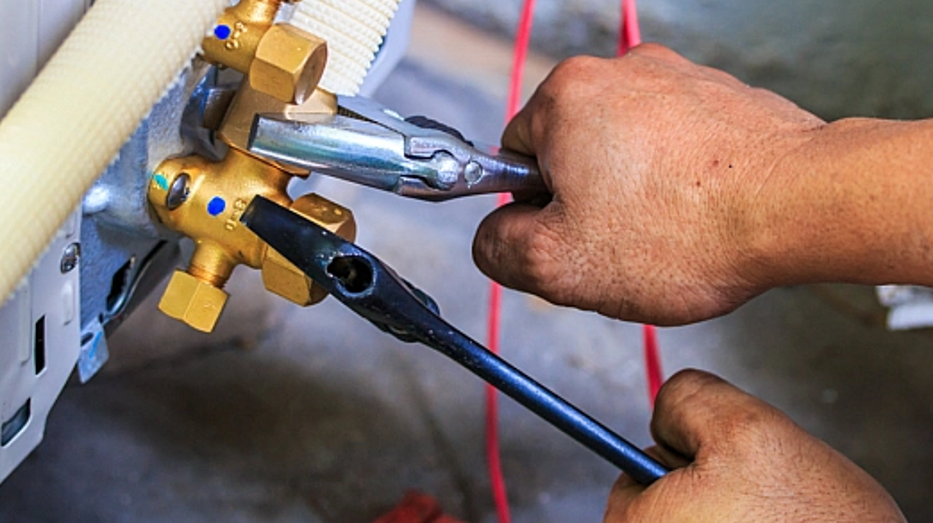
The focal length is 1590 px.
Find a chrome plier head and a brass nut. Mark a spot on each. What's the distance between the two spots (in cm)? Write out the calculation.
Chrome plier head: pixel (392, 154), depth ≈ 41.7 cm
Brass nut: pixel (286, 270), depth ≈ 42.3 cm
Gap in the image plane ≈ 4.2 cm
Depth gap = 42.3 - 41.7 = 0.6 cm
Straight-line distance = √(gap in the image plane² + depth gap²) = √(4.2² + 0.6²) = 4.2 cm
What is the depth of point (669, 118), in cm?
43.7
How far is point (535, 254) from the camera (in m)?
0.443
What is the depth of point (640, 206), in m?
0.428
